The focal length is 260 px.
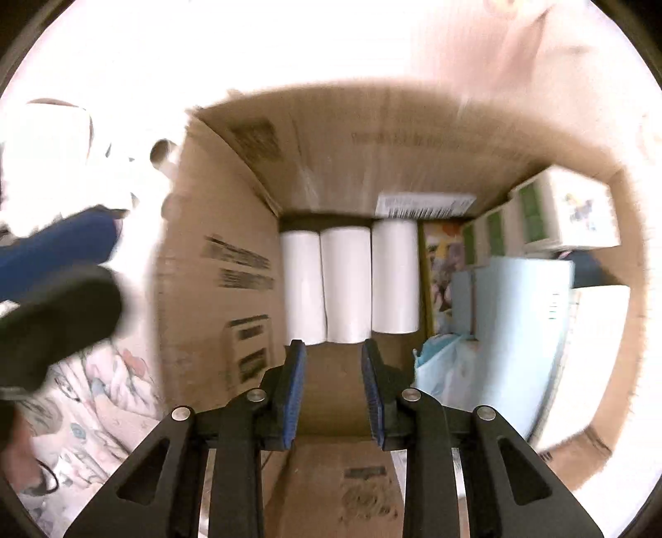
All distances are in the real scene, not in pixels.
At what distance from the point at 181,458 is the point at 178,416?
0.68 inches

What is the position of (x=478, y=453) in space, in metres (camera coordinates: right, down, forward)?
(0.046, 0.055, 0.053)

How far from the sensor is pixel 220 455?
46 millimetres

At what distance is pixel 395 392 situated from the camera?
79mm

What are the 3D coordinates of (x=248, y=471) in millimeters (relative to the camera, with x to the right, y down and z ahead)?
(-19, 45, 42)

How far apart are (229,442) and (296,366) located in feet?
0.144

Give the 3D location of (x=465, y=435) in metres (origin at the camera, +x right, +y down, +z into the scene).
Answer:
(0.042, 0.050, 0.059)

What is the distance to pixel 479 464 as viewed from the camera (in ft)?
0.164

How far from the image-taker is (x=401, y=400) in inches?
2.94

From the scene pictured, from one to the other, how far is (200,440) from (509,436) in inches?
3.75

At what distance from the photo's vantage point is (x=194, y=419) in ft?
0.200

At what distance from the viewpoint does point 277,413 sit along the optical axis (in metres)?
0.068

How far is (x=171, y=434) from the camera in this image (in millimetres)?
50

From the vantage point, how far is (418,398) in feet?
0.246

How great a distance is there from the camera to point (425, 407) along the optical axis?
0.070 meters
